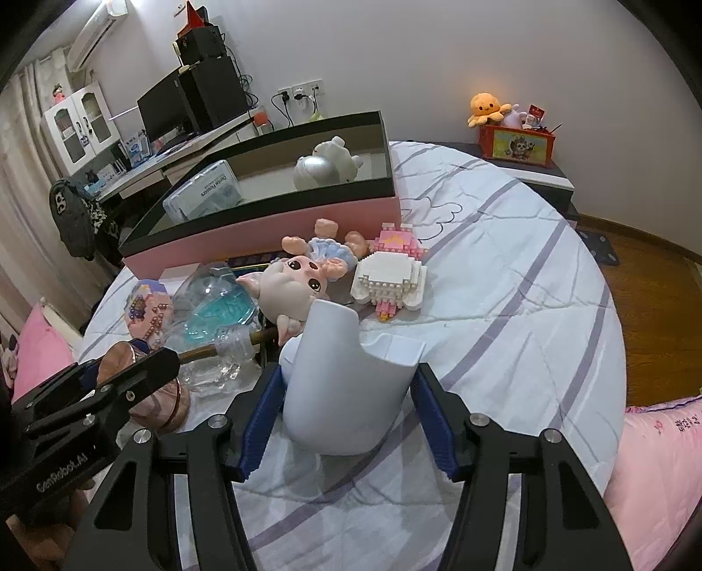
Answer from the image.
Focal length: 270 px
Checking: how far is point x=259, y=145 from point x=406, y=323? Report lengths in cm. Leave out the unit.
34.8
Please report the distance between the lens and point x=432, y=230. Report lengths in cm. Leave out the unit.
20.0
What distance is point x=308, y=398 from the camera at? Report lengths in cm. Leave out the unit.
8.5
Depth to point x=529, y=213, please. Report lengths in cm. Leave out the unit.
19.2
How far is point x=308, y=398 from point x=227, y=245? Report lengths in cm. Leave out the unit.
15.9
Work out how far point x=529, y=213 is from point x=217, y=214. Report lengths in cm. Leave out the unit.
25.9
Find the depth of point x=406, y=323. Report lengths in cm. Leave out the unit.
15.2
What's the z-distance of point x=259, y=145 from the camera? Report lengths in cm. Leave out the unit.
33.9
